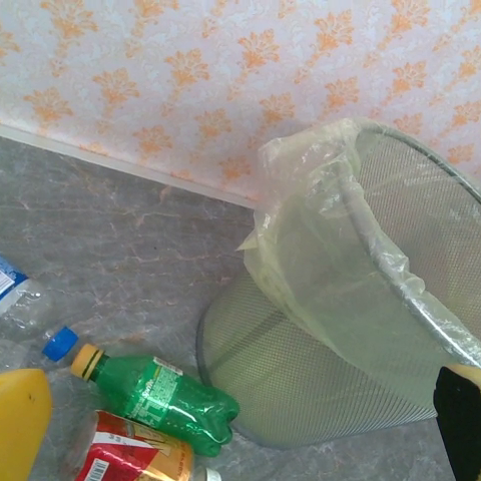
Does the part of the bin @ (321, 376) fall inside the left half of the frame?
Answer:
no
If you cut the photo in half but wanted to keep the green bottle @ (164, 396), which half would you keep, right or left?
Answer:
left
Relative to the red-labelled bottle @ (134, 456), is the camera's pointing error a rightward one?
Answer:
yes
